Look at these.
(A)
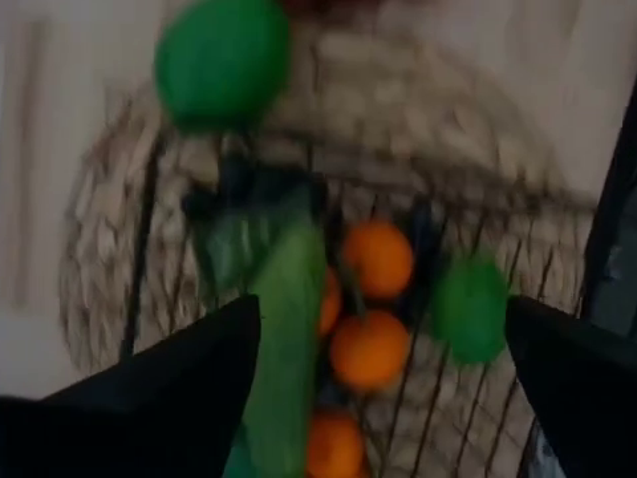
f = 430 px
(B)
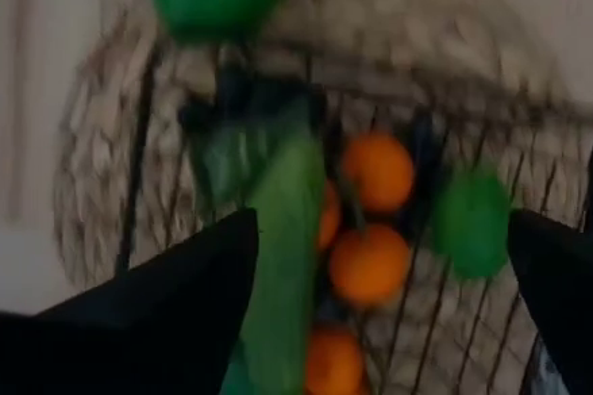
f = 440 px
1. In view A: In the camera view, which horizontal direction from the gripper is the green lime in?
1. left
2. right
2. right
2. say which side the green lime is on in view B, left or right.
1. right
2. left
1. right
